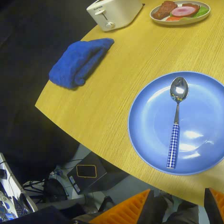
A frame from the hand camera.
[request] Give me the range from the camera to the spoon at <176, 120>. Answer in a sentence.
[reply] Its depth is about 26.4 cm.
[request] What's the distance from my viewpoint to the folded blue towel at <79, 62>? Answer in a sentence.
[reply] Its depth is about 42.6 cm.
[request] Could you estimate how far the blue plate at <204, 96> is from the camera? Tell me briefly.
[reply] Estimated at 25.5 cm.
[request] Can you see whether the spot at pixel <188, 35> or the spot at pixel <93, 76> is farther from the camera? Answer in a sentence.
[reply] The spot at pixel <93, 76> is further away.
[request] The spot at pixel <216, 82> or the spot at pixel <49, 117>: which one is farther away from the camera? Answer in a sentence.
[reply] I'd go with the spot at pixel <49, 117>.
